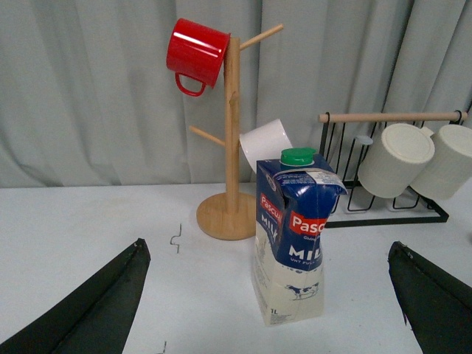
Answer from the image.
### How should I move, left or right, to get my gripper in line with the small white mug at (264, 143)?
right

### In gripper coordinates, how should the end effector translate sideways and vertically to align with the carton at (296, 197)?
4.0 cm right / 6.0 cm down

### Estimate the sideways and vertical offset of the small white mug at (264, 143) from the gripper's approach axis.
3.2 cm right / 9.4 cm down

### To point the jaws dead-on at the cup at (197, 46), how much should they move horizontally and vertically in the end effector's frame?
5.5 cm left / 3.4 cm up

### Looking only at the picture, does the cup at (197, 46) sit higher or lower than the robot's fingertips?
higher

